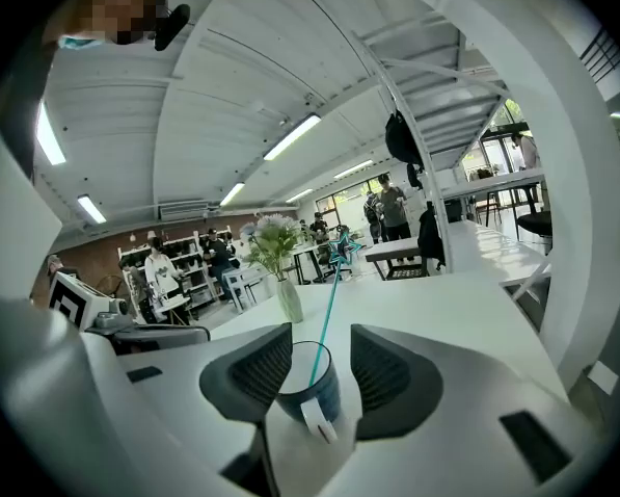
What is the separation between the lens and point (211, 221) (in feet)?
14.940

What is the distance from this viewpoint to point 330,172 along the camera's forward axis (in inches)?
186.98

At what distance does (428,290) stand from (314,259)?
3255 mm

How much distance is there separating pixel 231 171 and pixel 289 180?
209.3cm

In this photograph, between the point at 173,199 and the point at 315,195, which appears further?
the point at 315,195

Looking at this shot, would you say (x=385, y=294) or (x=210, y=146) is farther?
(x=210, y=146)

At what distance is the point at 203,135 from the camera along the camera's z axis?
1974 mm

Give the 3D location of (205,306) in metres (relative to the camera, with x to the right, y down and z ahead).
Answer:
(-2.955, 1.620, 3.851)

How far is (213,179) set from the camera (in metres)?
3.466

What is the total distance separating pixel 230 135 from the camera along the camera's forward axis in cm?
224.3

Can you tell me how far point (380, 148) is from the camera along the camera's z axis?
12.666ft

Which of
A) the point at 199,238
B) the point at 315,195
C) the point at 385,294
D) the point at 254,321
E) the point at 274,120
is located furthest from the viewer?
the point at 315,195

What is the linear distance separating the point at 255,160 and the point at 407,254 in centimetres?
367.9

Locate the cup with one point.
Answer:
(307, 386)

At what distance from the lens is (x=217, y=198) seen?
441.2 cm

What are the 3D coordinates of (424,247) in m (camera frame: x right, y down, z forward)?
(0.491, -0.001, 0.582)

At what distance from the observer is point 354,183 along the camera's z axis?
476.4 cm

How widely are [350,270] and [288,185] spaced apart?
11.643 feet
